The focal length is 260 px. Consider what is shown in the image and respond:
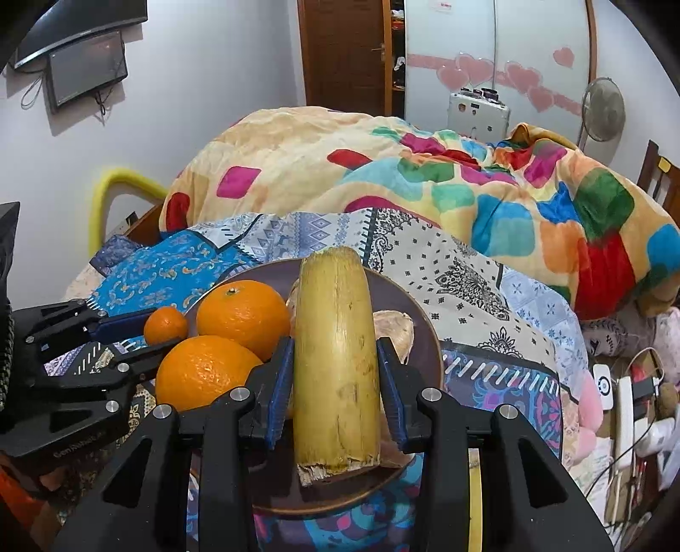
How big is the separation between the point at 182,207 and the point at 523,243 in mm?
718

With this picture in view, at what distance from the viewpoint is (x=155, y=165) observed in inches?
41.09

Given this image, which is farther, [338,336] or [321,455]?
[338,336]

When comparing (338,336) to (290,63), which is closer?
(338,336)

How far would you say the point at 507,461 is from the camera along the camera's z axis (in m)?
0.045

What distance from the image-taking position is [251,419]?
0.070 meters

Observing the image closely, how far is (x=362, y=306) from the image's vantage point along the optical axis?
0.375 feet

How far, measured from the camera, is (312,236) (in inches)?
14.42

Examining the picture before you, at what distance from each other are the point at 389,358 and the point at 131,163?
1.411 meters

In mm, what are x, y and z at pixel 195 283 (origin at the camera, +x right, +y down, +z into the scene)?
(-137, 2, 240)

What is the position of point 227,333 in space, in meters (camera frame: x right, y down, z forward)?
(-0.061, 0.030, 0.142)

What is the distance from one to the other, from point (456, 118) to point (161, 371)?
5.350ft

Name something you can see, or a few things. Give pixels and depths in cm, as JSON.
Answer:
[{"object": "yellow curved rail", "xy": [122, 174], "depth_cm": 84.1}, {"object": "dark round plate", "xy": [429, 336], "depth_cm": 16.2}]

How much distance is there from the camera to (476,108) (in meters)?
1.050

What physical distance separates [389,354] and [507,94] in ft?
6.473

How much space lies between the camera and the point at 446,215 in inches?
14.68

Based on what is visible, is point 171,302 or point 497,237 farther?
point 497,237

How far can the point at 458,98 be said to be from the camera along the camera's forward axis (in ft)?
3.544
